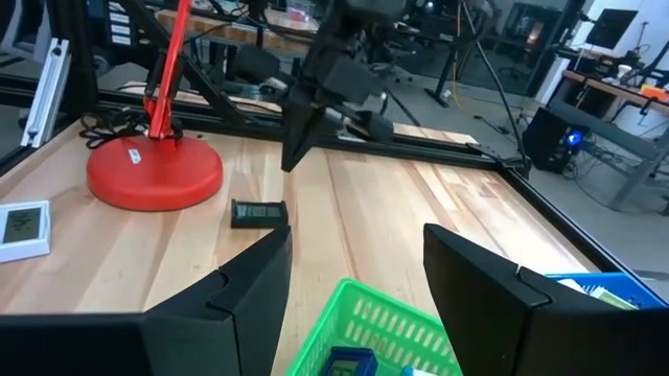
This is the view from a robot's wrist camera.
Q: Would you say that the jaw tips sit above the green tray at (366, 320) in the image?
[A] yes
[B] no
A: [A] yes
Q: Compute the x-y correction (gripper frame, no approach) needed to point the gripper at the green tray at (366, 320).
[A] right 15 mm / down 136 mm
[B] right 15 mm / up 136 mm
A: [A] right 15 mm / down 136 mm
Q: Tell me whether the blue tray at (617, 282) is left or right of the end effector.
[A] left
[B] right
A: [B] right
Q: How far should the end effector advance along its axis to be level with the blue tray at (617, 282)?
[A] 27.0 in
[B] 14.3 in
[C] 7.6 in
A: [C] 7.6 in
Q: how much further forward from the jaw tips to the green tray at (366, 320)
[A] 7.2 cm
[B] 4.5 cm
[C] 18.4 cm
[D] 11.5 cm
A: [D] 11.5 cm
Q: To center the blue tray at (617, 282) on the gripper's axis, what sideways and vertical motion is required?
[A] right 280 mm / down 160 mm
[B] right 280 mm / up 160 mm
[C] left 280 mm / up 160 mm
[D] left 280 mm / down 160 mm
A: [A] right 280 mm / down 160 mm
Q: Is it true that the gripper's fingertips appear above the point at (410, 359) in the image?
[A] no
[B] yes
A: [B] yes
